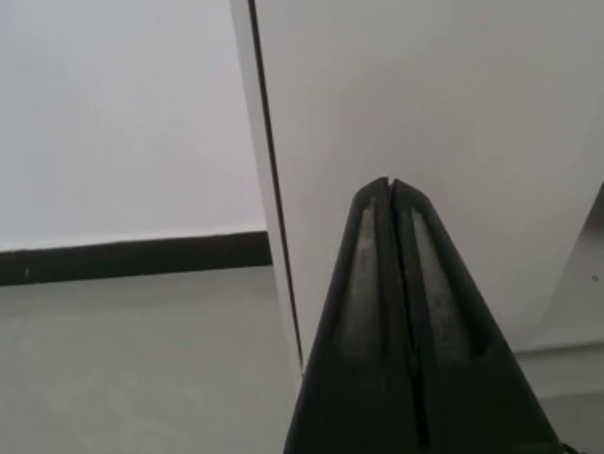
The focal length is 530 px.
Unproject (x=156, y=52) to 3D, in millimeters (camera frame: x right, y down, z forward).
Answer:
(-152, -184, 561)

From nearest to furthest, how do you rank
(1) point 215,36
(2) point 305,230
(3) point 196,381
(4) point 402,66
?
(4) point 402,66 < (2) point 305,230 < (1) point 215,36 < (3) point 196,381

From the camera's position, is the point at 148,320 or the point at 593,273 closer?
the point at 593,273

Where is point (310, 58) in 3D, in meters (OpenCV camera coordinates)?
(0.005, -0.090, 0.278)

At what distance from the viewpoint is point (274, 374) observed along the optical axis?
676mm

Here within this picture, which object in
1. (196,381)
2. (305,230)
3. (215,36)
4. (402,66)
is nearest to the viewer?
(402,66)

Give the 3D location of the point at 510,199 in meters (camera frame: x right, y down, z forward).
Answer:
(0.149, -0.020, 0.362)

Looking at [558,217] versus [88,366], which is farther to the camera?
[88,366]

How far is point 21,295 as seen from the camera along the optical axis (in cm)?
77.7

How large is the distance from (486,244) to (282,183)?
171mm

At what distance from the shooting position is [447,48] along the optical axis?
27.8 centimetres

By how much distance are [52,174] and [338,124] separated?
48.5 centimetres

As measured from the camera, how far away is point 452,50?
10.97 inches

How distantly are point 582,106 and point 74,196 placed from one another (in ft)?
1.972

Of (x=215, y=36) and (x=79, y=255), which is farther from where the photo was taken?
(x=79, y=255)

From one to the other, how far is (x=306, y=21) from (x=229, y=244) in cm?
50.8

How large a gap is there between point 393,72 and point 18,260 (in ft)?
2.144

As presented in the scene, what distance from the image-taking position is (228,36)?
54.5 cm

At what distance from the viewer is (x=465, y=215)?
370 millimetres

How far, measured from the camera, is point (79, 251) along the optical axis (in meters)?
0.744

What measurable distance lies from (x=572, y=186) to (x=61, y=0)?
0.497 m

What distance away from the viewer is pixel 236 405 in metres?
0.657

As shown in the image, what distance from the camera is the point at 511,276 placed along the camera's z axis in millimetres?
428
